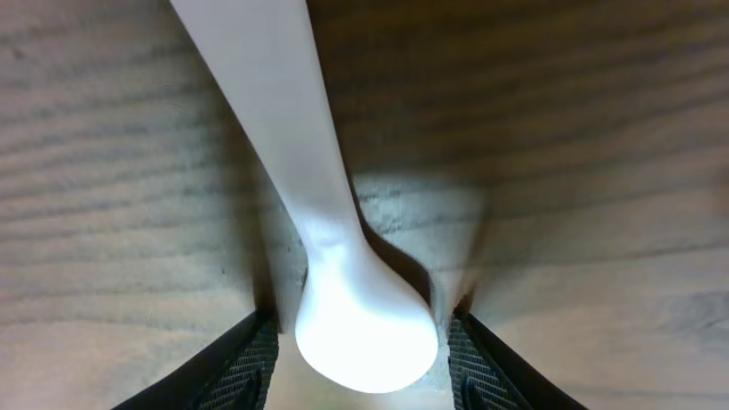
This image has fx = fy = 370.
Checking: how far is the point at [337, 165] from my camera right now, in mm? About 66 mm.
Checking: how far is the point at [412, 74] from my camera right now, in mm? About 58 mm.
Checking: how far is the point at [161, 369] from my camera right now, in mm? About 112 mm.
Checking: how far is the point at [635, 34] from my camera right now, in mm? About 54 mm.
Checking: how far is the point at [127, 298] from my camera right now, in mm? About 92 mm.
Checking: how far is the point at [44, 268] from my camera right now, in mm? About 86 mm.
